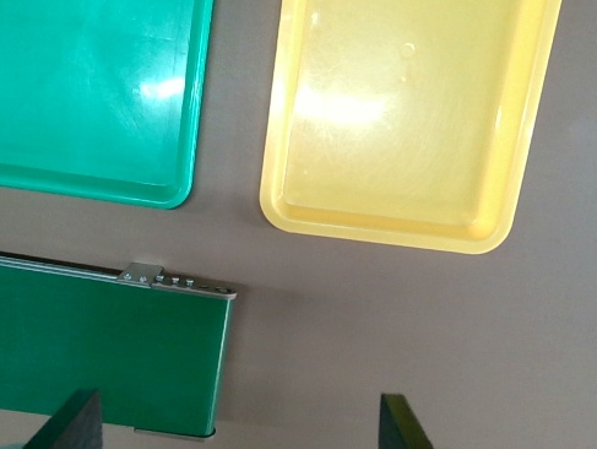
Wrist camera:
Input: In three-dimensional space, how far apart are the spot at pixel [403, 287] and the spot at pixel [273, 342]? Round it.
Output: About 16 centimetres.
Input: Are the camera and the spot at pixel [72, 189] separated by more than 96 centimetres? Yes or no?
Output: No.
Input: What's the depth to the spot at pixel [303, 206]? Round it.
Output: About 51 centimetres.
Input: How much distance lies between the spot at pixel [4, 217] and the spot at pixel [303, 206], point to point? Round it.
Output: About 32 centimetres.
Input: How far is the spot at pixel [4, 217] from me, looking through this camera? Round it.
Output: About 49 centimetres.
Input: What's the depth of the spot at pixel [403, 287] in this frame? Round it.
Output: About 54 centimetres.
